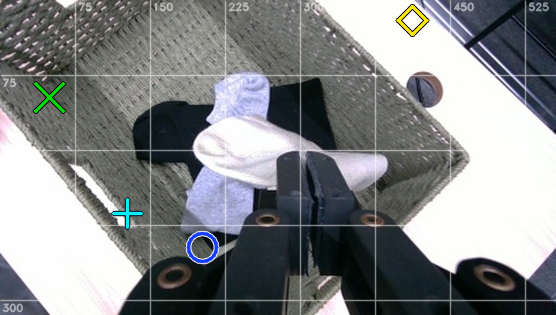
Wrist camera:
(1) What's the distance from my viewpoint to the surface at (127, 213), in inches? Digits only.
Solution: 10.5
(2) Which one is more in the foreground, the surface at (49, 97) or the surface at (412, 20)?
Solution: surface at (49, 97)
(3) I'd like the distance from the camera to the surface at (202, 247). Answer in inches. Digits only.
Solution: 12.9
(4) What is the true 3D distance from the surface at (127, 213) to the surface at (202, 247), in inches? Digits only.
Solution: 3.8
